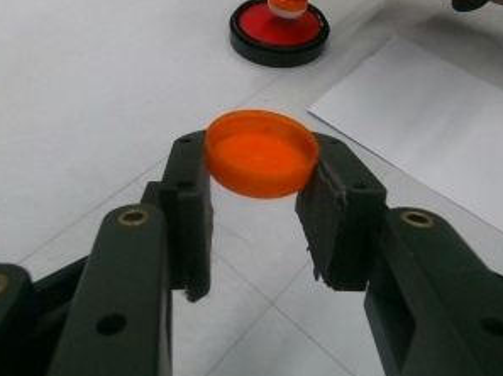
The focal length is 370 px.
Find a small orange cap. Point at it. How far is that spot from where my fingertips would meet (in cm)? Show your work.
Where the fingertips would meet: at (246, 182), depth ≈ 10.8 cm
Small orange cap: at (261, 148), depth ≈ 10.6 cm
Forward = object depth - fingertip depth = 10.6 - 10.8 = -0.2 cm
Right of the fingertips ≈ 0.4 cm
Down from the fingertips ≈ -1.0 cm
Total distance = √(forward² + right² + down²) = √((-0.2)² + 0.4² + (-1.0)²) = 1.1 cm
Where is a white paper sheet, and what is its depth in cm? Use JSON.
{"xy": [490, 151], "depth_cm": 20.7}
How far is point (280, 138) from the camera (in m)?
0.110
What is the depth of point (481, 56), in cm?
25.9
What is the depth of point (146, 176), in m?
0.190
